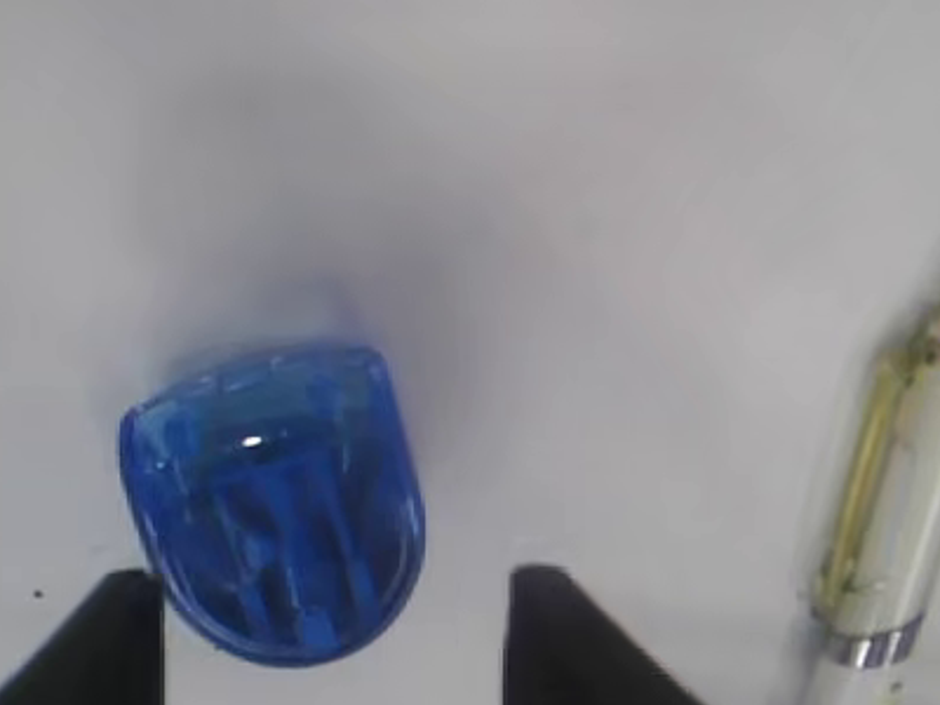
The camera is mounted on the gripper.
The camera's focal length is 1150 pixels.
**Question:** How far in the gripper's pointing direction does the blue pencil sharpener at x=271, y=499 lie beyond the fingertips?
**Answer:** 0.028 m.

